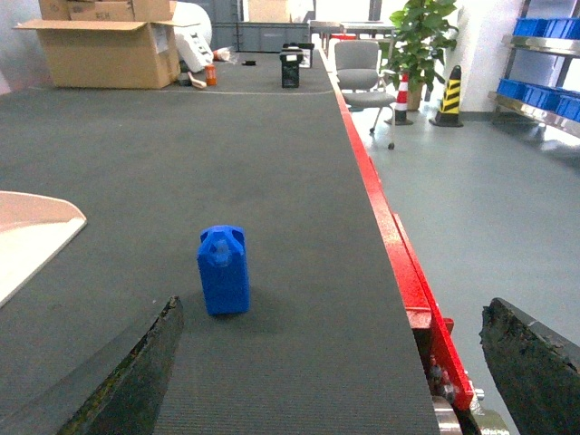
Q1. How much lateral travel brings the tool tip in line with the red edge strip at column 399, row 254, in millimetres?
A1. right by 129

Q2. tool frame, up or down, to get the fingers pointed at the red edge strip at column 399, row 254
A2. down

